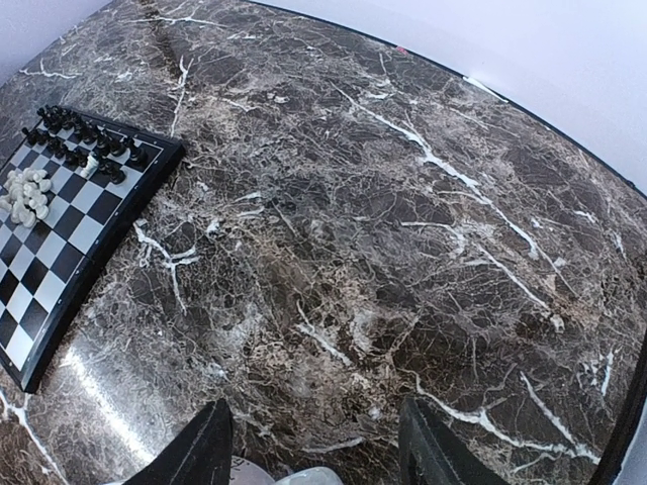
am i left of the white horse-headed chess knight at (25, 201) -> Nope.
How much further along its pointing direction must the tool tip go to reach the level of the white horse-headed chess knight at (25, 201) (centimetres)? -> Approximately 20.9 centimetres.
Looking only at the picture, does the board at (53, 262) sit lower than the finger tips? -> Nope.
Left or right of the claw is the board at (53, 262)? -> Left.
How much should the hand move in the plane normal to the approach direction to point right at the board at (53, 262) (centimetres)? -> 24.9 centimetres to the left / 4.3 centimetres down.
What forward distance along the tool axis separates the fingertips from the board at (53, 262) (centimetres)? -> Approximately 16.8 centimetres.
